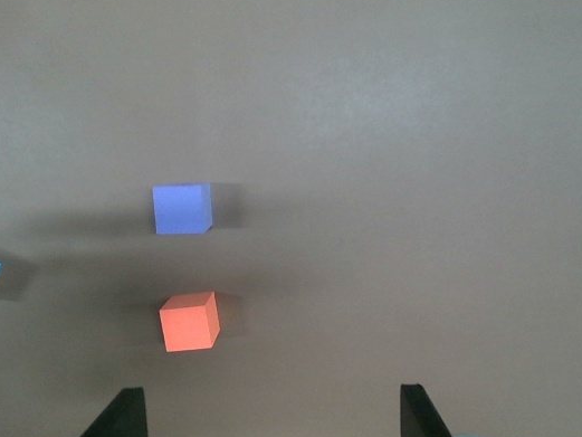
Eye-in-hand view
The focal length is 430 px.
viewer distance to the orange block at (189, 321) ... 56.9 cm
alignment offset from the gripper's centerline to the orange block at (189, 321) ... Left: 13.4 cm; down: 10.0 cm
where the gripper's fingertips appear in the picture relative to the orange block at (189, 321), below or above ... Below
